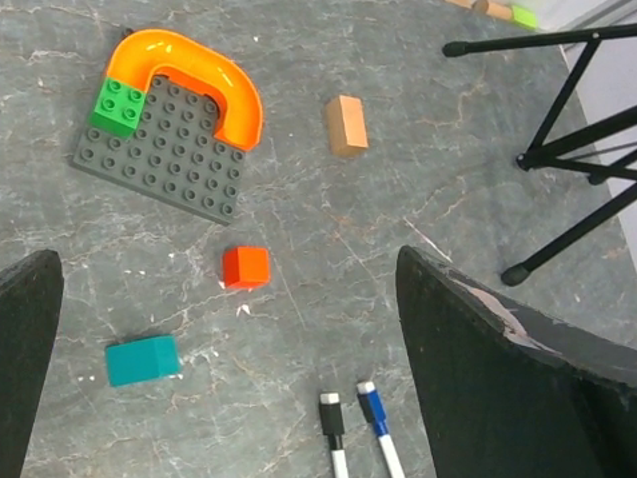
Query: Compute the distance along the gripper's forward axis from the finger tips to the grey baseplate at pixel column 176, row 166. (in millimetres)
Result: Approximately 208 mm.
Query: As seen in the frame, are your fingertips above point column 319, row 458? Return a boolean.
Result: True.
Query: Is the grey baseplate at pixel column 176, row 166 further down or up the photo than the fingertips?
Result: In the photo, the grey baseplate at pixel column 176, row 166 appears further up.
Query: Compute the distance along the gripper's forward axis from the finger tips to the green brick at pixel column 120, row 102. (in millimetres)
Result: Approximately 225 mm.
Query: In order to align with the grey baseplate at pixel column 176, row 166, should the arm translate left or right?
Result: Left, I think.
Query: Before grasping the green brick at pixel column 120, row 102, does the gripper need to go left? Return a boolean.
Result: True
